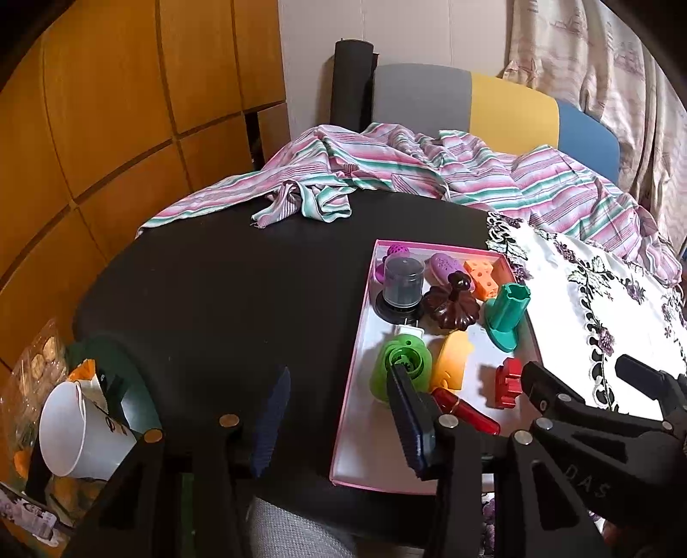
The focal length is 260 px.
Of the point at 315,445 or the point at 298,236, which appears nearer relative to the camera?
the point at 315,445

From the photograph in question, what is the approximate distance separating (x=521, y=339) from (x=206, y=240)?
1.671ft

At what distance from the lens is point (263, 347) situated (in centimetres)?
27.6

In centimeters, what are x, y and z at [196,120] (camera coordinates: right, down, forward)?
(-46.4, -58.7, 62.4)

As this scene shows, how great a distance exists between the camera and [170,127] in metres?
0.541

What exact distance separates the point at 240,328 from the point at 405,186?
0.489 m

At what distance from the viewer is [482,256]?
324 mm

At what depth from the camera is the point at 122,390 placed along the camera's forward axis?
235 millimetres

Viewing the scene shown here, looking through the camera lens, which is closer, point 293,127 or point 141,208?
point 141,208

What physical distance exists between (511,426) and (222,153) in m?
1.079

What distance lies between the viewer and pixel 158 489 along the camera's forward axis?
4.3 cm

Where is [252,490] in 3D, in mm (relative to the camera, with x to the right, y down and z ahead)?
(-73, 164, 176)

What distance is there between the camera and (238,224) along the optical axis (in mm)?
463

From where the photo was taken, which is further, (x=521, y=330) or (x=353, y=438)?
(x=521, y=330)

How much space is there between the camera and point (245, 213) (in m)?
0.491

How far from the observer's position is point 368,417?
0.214m

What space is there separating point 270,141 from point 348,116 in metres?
0.380
